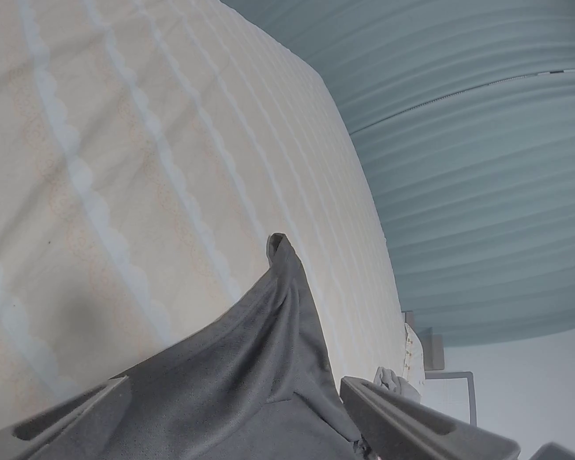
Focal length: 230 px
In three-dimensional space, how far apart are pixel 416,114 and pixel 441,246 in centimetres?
Just about 80.4 centimetres.
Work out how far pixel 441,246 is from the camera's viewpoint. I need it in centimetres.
Maybe 139.5 centimetres.
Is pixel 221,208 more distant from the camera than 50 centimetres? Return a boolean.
False
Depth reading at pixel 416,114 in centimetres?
That's 122.9 centimetres.
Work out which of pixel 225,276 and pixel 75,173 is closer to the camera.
Pixel 75,173 is nearer the lens.
